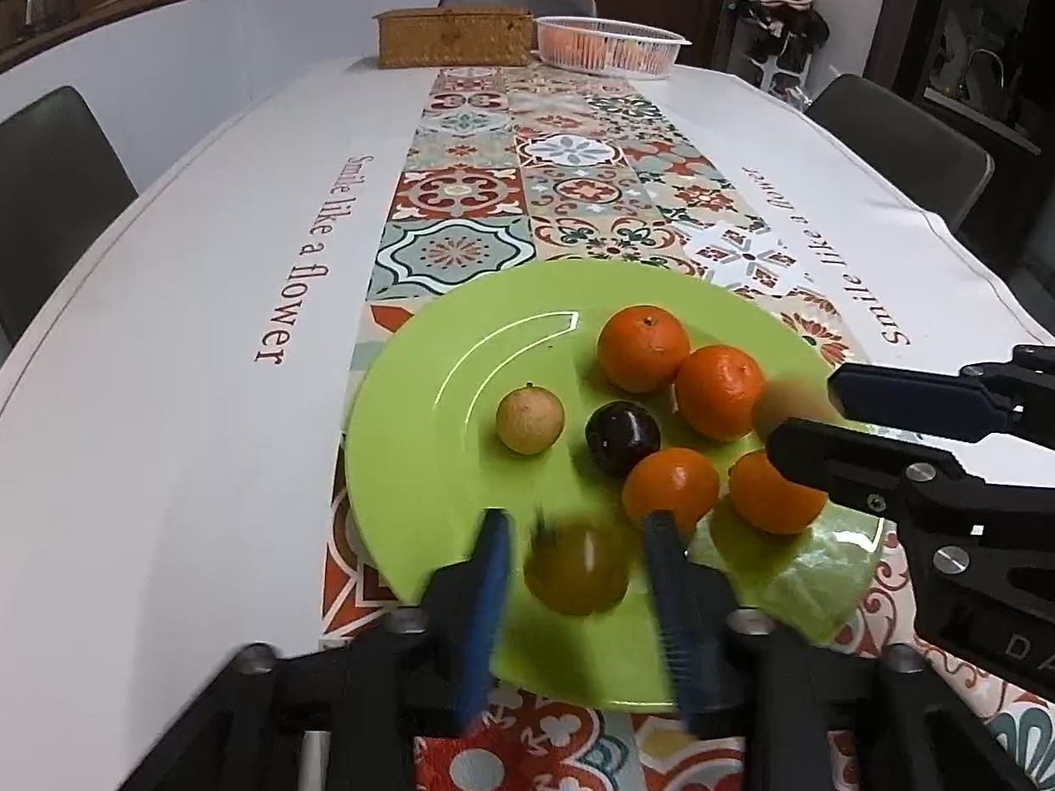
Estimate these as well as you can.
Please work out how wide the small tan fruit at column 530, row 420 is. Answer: Somewhere near 27 mm.
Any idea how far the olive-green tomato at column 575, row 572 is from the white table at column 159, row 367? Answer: It's about 258 mm.
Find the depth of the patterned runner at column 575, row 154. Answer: I'd estimate 451 mm.
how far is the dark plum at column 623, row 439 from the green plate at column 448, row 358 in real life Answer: That's roughly 85 mm.
